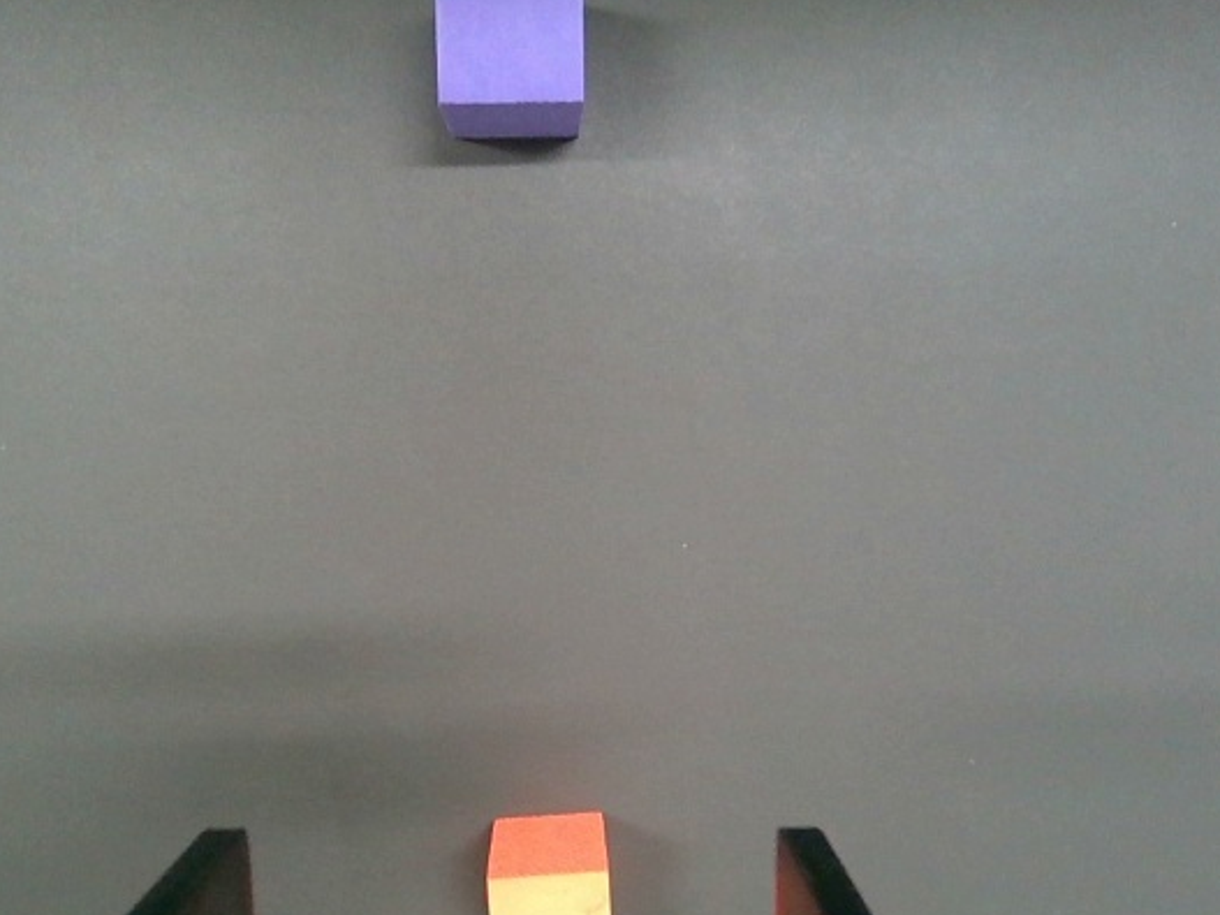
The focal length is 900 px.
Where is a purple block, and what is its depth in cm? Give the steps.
Pixel: (510, 40)
Opposite edges: (438, 61), (582, 61)
Size in pixels = 582 - 438 = 144 px
Real size ≈ 6.0 cm
Distance from the camera = focal length · real size / size in pixels = 900 · 6.0 / 144 = 37.5 cm
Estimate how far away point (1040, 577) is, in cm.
47.5
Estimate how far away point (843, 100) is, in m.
0.429
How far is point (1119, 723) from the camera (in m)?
0.491
